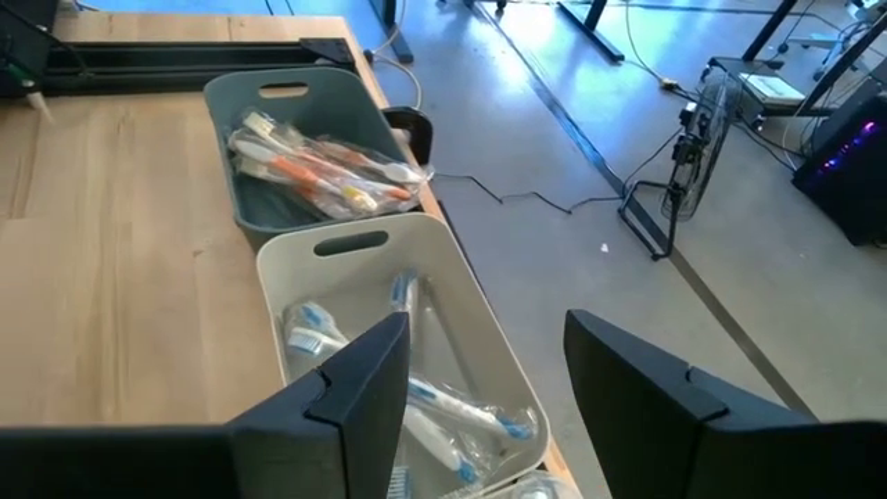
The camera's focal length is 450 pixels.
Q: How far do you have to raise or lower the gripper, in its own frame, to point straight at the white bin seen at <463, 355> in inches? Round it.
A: down by 6 inches
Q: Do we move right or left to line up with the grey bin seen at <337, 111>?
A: left
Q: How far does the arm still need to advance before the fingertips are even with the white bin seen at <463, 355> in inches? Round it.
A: 8 inches
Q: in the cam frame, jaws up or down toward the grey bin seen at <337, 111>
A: up
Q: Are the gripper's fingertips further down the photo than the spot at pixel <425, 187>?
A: yes
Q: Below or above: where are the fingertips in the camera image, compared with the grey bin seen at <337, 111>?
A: below
